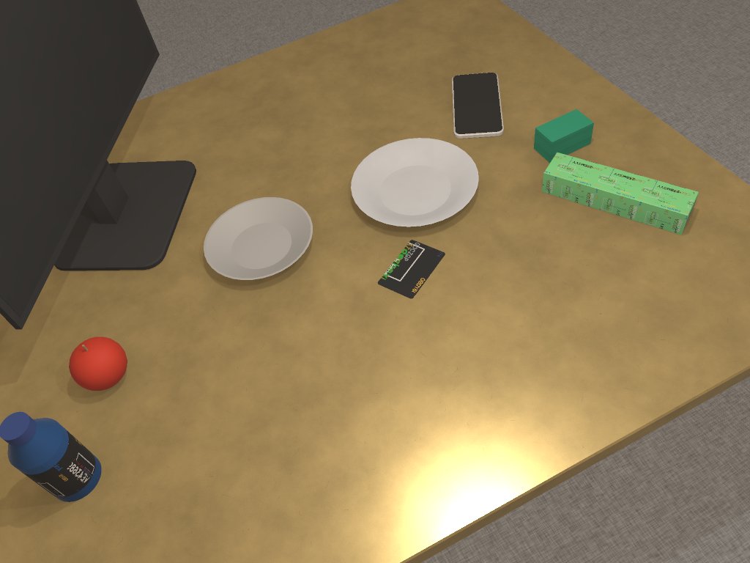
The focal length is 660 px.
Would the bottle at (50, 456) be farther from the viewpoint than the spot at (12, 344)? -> No
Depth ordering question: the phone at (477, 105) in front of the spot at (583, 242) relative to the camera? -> No
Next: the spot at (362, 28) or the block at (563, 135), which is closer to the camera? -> The block at (563, 135)
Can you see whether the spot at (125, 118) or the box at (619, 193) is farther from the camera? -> The spot at (125, 118)
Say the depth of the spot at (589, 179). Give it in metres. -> About 0.874 m
